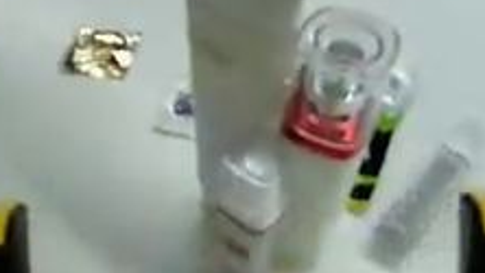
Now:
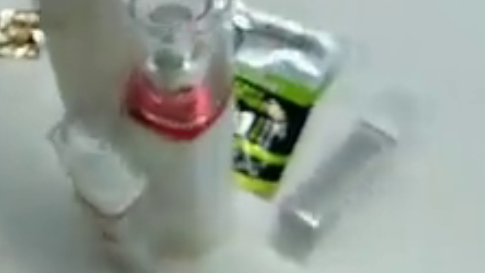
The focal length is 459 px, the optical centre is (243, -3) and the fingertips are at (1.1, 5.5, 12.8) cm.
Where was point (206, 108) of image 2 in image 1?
[359, 134]
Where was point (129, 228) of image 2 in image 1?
[263, 243]
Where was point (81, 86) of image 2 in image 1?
[241, 111]
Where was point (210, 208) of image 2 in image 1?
[331, 224]
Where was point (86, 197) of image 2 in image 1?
[231, 214]
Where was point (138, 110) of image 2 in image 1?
[299, 134]
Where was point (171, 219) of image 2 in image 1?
[294, 234]
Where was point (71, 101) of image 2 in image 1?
[227, 124]
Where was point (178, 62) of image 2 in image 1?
[343, 93]
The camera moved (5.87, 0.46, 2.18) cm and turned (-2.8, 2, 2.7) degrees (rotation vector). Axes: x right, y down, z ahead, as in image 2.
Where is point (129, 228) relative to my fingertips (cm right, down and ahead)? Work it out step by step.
Same point in image 1: (263, 243)
Lens distortion: too large to triangulate
Estimated depth ≈ 17.7 cm
Right of the camera ≈ -4.9 cm
Down from the camera ≈ 10.0 cm
Offset = (right, down, depth) - fingertips = (-4.9, 10.0, 17.7) - (1.1, 5.5, 12.8) = (-6.0, 4.5, 4.9) cm
Would closing now pinch that exact spot? no
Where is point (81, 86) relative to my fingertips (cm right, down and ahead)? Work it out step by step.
Same point in image 1: (241, 111)
Lens distortion: significant, but it mostly cancels in the depth
Corrected for the turn = (241, 111) rotated by (2.8, -2, -2.7) degrees = (230, 88)
Disparity in x = 230 - 81 = 149 px
Pixels from centre = 230 - 243 = -13 px
Depth = (focal length · move right - pixels from centre · move ahead) / disparity = (459 · 5.87 - (-13) · 2.18) / 149 = (2694.33 - (-28.34)) / 149 = 2722.67 / 149 = 18.3 cm
Right of the camera ≈ -6.8 cm
Down from the camera ≈ 3.8 cm
Offset = (right, down, depth) - fingertips = (-6.8, 3.8, 18.3) - (1.1, 5.5, 12.8) = (-7.9, -1.7, 5.5) cm
Would closing now pinch that exact spot? no
